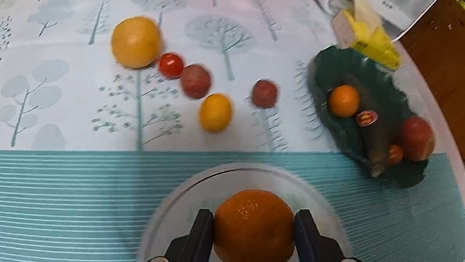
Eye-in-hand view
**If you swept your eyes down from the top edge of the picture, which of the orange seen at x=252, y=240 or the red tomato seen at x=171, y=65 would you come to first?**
the red tomato

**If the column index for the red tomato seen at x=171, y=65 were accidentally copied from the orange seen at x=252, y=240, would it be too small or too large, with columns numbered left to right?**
too large

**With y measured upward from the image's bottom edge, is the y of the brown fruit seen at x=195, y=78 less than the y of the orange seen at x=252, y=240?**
no

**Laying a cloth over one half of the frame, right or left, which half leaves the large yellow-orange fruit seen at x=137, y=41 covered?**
left

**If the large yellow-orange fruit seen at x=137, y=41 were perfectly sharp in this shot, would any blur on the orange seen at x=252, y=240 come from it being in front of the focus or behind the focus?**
in front of the focus

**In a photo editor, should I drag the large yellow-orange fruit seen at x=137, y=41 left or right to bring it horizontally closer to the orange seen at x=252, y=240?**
right

